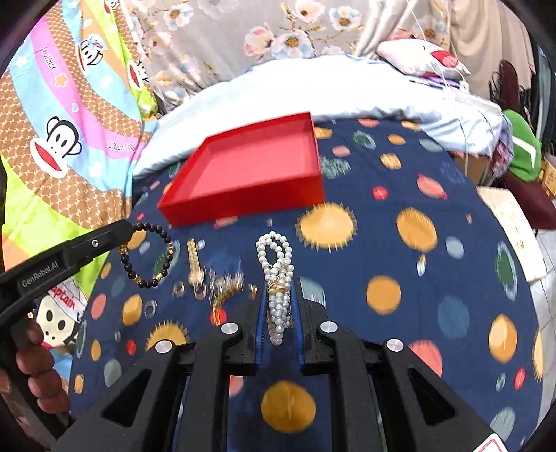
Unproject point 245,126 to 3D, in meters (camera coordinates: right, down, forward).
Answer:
(-0.073, -0.231, 0.417)

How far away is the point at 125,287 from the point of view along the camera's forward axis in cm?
27.0

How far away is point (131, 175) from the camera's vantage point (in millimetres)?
492

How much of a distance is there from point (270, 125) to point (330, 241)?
0.306 meters

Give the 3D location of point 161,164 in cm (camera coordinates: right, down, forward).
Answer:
(-30.9, -18.2, 48.7)

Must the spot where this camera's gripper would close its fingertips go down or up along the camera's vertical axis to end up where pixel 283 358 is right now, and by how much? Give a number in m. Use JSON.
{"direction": "down", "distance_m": 0.073}

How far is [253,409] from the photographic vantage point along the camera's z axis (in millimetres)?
141

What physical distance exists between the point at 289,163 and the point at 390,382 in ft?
1.142

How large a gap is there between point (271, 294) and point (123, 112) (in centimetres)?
93.1

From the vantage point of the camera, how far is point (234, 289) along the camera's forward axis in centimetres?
22.7

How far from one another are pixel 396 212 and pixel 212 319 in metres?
0.244

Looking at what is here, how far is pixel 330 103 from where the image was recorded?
442mm

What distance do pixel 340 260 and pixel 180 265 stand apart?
20.5cm

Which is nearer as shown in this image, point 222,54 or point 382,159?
point 382,159

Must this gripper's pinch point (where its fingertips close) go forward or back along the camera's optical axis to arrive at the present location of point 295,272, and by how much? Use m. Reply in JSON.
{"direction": "forward", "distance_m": 0.092}

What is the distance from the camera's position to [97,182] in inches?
17.62

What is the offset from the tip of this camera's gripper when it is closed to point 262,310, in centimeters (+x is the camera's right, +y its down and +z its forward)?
(-0.8, -0.4, -4.2)

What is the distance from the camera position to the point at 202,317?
0.698ft

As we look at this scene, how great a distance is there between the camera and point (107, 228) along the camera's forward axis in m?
0.122

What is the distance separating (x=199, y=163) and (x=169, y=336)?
33.6 cm

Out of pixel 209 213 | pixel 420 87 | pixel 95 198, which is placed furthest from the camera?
pixel 420 87

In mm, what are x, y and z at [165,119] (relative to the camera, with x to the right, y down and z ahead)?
(-536, -541, 806)

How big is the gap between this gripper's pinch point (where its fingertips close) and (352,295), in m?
0.093

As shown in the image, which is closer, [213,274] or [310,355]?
[310,355]

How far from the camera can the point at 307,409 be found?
132 millimetres

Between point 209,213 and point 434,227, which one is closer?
point 434,227

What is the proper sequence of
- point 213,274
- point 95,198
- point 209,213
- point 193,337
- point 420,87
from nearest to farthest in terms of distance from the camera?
point 193,337
point 213,274
point 209,213
point 95,198
point 420,87
